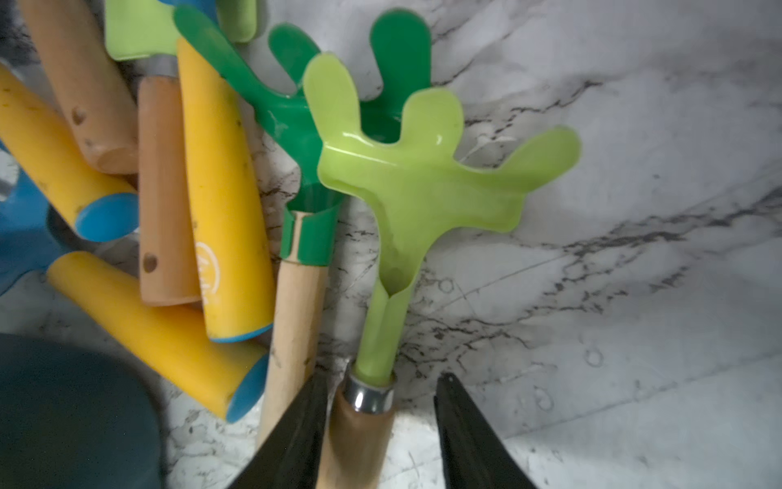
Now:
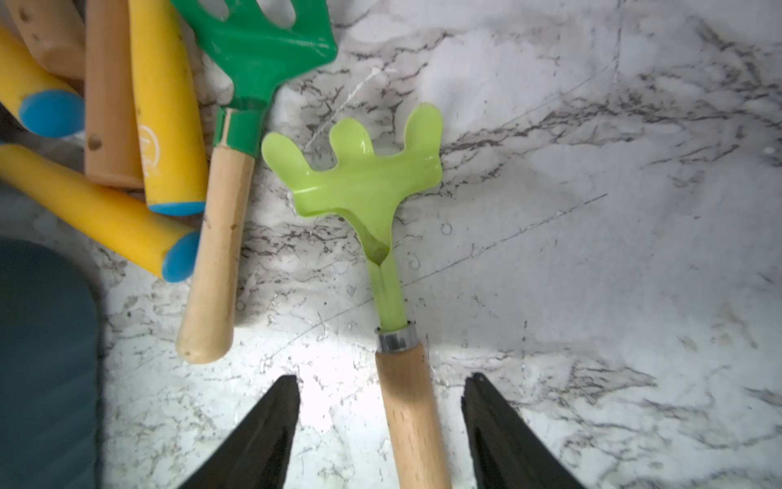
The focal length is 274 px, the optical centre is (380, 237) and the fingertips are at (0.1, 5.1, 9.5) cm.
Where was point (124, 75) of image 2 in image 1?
[179, 177]
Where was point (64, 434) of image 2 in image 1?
out of view
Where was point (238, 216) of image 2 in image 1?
[312, 345]
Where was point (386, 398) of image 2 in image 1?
out of view
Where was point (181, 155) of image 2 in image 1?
[244, 274]
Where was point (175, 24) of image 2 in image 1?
[233, 109]
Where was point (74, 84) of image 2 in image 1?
[130, 180]
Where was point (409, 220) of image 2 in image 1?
[536, 343]
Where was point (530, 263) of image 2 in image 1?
[738, 416]
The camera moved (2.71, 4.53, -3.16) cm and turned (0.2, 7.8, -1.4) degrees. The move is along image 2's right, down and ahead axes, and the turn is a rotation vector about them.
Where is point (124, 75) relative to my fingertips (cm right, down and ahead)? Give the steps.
Same point in image 1: (179, 177)
Lens distortion: small, but non-square pixels can throw off triangulation
Depth by eye ≈ 12.4 cm
Right of the camera ≈ -11.6 cm
Down from the camera ≈ -6.8 cm
From the fingertips = (right, down, depth) - fingertips = (-11.6, -6.8, 12.4) - (0.1, 5.1, 9.5) = (-11.7, -11.9, 2.9) cm
Between the fingers? no
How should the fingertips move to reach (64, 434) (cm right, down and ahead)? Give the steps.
Same point in image 1: out of view, so can't triangulate
Depth by eye ≈ 12.9 cm
Right of the camera ≈ -14.9 cm
Down from the camera ≈ 8.7 cm
From the fingertips = (right, down, depth) - fingertips = (-14.9, 8.7, 12.9) - (0.1, 5.1, 9.5) = (-15.0, 3.6, 3.4) cm
Between the fingers? no
